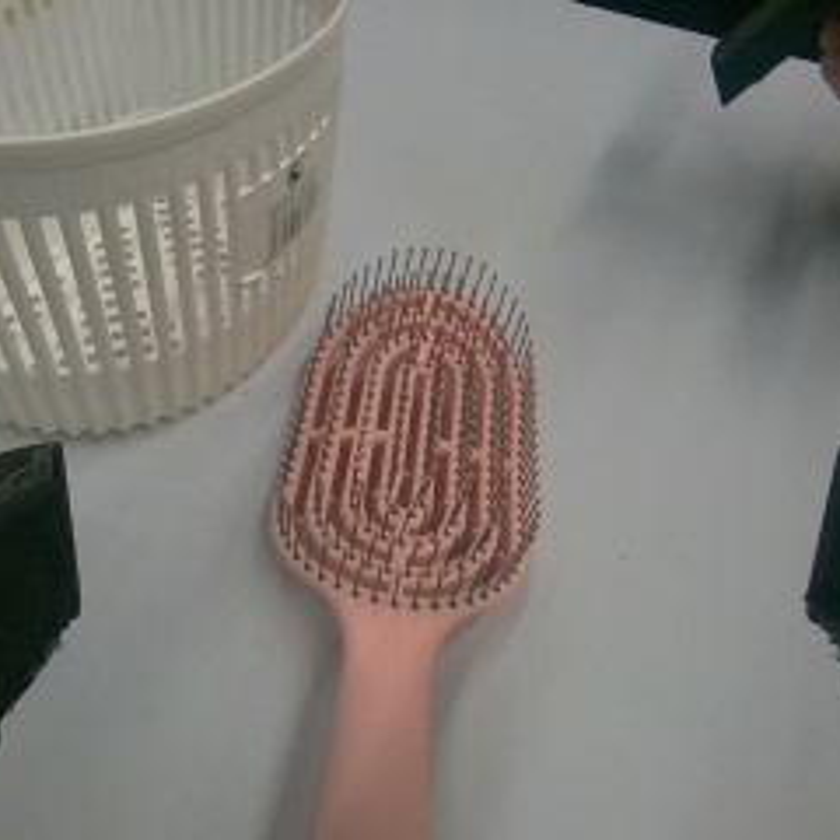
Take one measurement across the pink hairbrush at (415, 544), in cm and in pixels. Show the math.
True size ≈ 6.8 cm
Opposite edges: (278, 544), (530, 544)
Size in pixels = 530 - 278 = 252 px
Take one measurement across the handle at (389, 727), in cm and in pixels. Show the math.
True size ≈ 2.0 cm
Opposite edges: (333, 723), (428, 730)
Size in pixels = √((428 - 333)² + (730 - 723)²) = 95 px
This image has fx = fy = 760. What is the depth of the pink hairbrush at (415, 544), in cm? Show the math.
Depth = focal length · true size / size in pixels = 760 · 6.8 / 252 = 20.5 cm
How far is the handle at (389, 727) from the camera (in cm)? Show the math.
Depth = focal length · true size / size in pixels = 760 · 2.0 / 95 = 16.0 cm
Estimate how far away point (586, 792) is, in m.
0.178
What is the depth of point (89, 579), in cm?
20.0
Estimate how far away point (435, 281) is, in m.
0.294
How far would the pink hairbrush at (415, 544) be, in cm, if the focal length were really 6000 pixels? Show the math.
Depth = focal length · true size / size in pixels = 6000 · 6.8 / 252 = 161.9 cm
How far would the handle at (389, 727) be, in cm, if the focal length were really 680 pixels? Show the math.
Depth = focal length · true size / size in pixels = 680 · 2.0 / 95 = 14.3 cm
